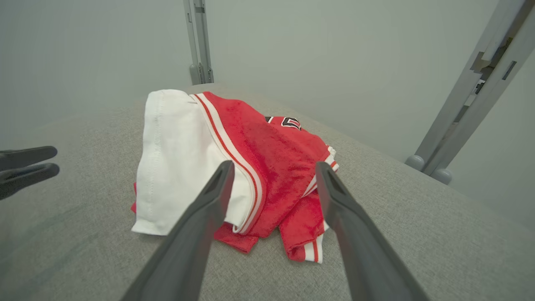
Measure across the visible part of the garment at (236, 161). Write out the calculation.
True size: about 13.7 cm
Opposite edges: (223, 241), (247, 104)
Size in pixels = sqrt((247 - 223)^2 + (241 - 104)^2) = 139 px
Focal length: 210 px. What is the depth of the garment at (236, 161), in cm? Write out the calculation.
Distance = focal length * true size / size in pixels = 210 * 13.7 / 139 = 20.7 cm
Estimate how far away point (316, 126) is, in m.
0.378
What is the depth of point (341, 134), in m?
0.365
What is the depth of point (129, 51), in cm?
82.6
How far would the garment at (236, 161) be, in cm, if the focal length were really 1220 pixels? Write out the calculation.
Distance = focal length * true size / size in pixels = 1220 * 13.7 / 139 = 120.2 cm
